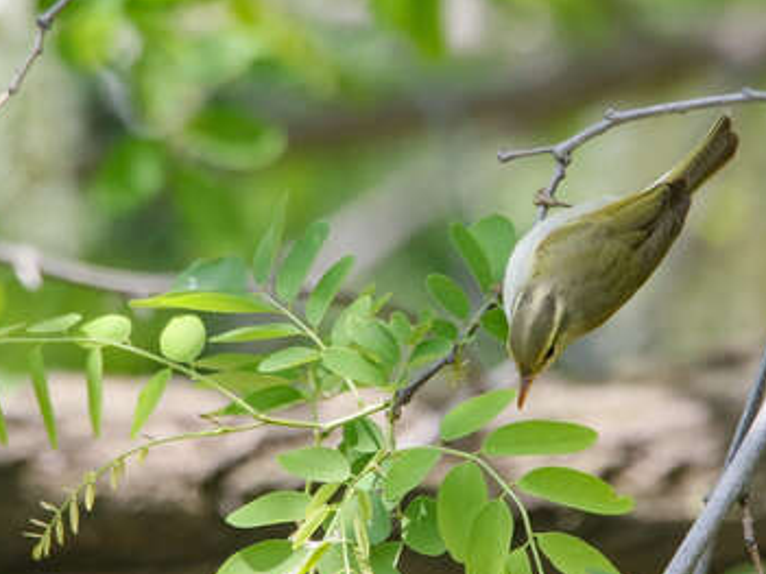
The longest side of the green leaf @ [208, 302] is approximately 0.04 metres.
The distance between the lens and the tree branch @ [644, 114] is 0.54 metres.
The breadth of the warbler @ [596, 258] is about 0.04 metres.
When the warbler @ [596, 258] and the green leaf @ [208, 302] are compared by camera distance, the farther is the warbler.
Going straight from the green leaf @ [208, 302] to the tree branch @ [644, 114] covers 0.14 metres.
